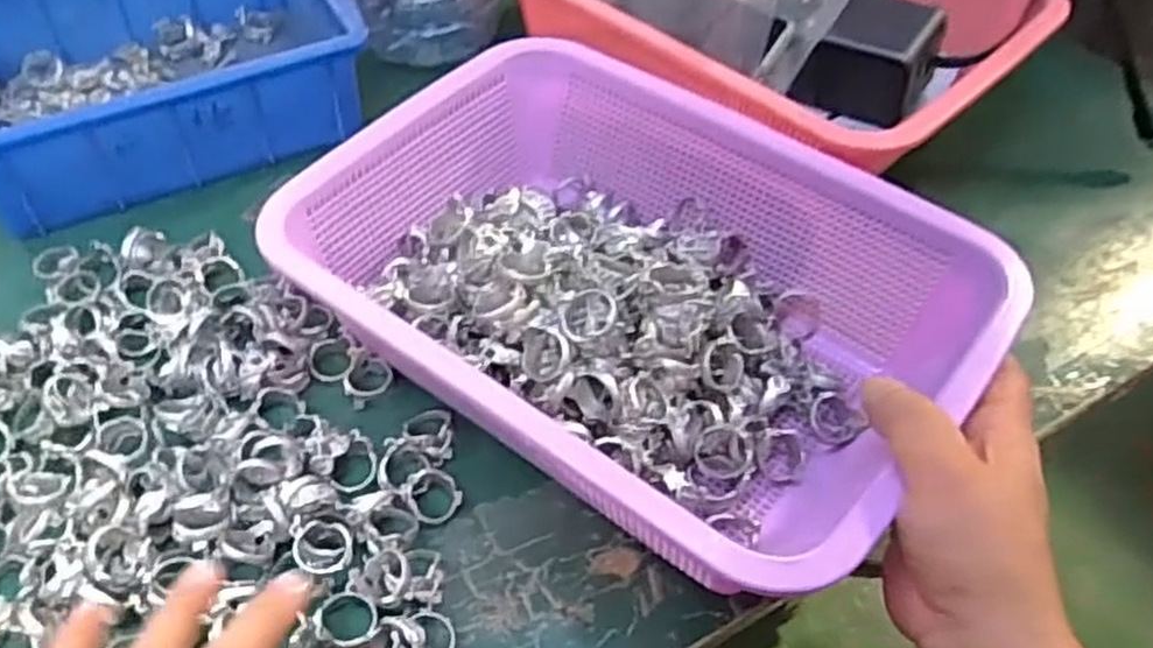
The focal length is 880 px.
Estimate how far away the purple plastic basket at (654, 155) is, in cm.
41.9
